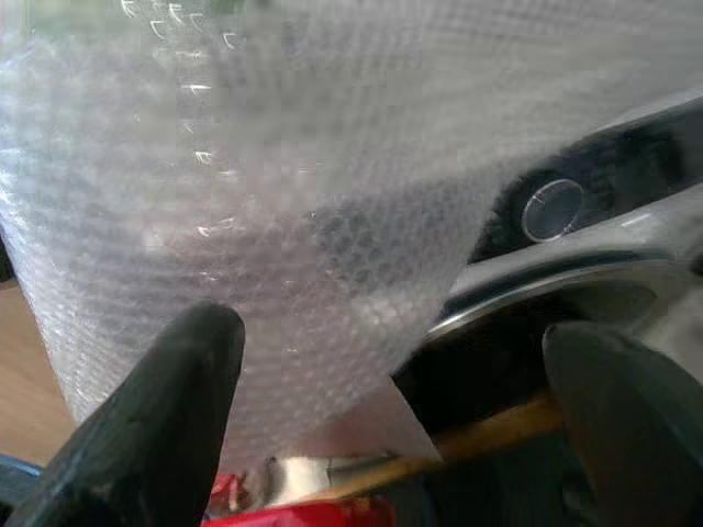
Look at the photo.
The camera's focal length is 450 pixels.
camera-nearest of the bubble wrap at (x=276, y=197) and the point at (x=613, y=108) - The bubble wrap at (x=276, y=197)
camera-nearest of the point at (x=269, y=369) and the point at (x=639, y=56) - The point at (x=269, y=369)
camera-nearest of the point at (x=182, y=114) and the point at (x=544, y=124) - The point at (x=182, y=114)
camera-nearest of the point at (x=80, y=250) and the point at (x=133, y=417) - The point at (x=133, y=417)
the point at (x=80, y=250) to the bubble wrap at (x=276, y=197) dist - 6.1 cm
